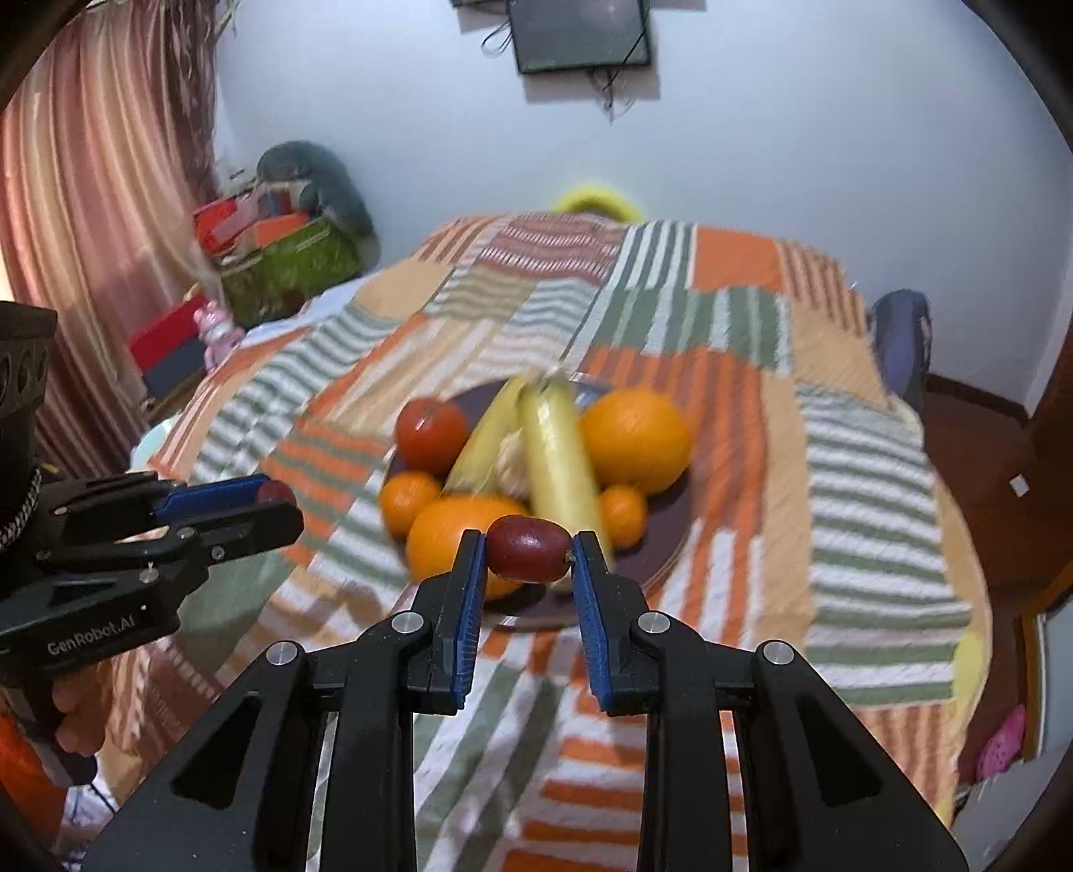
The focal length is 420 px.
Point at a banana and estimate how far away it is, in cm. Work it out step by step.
Position in the image: (564, 492)
Edge pixels: (530, 484), (591, 468)
Size in the image = √((591 − 530)² + (484 − 468)²) = 63 px
True size ≈ 3.2 cm
Depth = focal length × true size / size in the image = 420 × 3.2 / 63 = 21.3 cm
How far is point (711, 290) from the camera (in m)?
0.41
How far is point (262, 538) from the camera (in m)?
0.13
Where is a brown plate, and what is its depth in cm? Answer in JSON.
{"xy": [534, 607], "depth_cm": 19.3}
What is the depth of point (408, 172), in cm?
125.0
